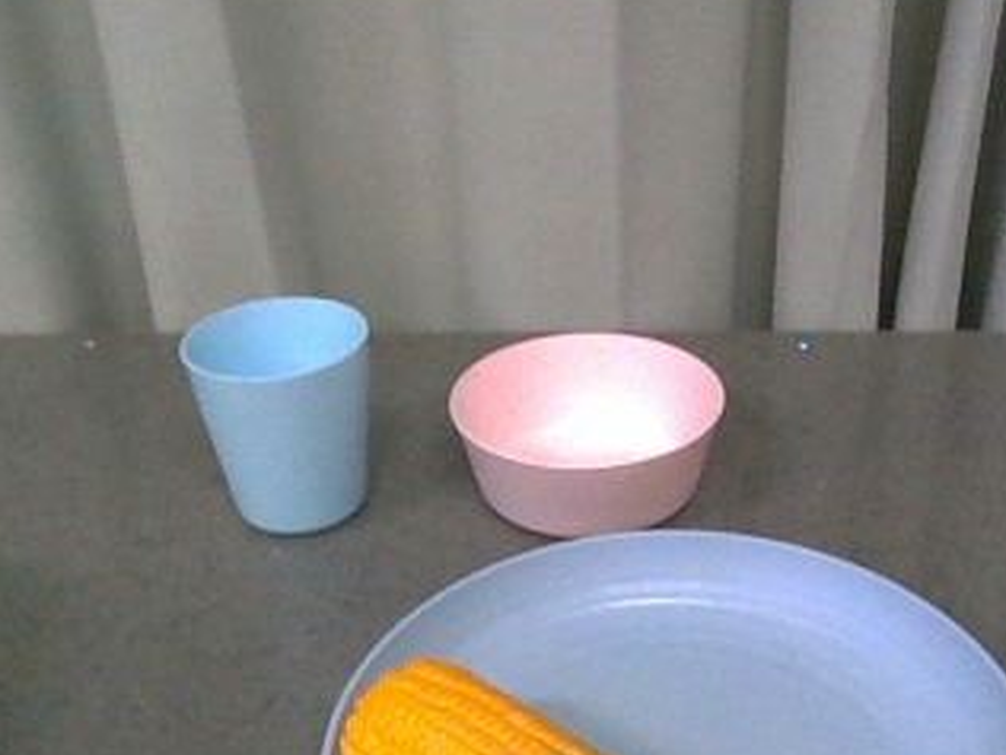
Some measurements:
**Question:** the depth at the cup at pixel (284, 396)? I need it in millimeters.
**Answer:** The camera is 510 mm from the cup at pixel (284, 396).

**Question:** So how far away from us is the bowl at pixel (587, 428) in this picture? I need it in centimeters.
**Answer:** Its depth is about 61.3 cm.

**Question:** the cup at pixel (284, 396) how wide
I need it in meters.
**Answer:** 0.068 m or so.

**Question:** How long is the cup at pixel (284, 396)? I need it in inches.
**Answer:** That's around 4.0 in.

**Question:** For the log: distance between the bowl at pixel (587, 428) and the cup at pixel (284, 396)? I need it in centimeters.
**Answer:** Around 15.9 cm.

